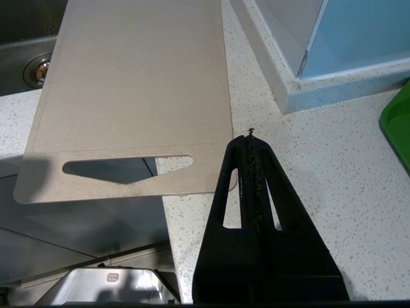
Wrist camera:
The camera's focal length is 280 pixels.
ok so the surface at (x=247, y=91) and the surface at (x=119, y=231), which one is further away from the camera in this shot
Tell me briefly.
Answer: The more distant is the surface at (x=119, y=231).
Which is nearer to the camera, would you say: the surface at (x=364, y=214) or the slot handle at pixel (x=127, y=166)? Tell me briefly.
Answer: The nearer one is the surface at (x=364, y=214).
Not the pixel distance, the real one: how far is the surface at (x=119, y=231) from the slot handle at pixel (x=127, y=166)? Tell me briefly.
Answer: They're about 20.4 in apart.
Find the depth of the surface at (x=102, y=288). Tell me briefly.
Answer: Close to 32.6 in.
What's the distance between the surface at (x=247, y=91) and the surface at (x=364, y=214)? Tell me briefly.
Answer: Somewhere around 8.3 in.
How much distance separates the camera from the surface at (x=296, y=177)? Tell me briefly.
Answer: That's 12.6 in.
Distance of the surface at (x=23, y=262) from the lens? Tell me briefly.
Answer: It's roughly 32.0 in from the lens.
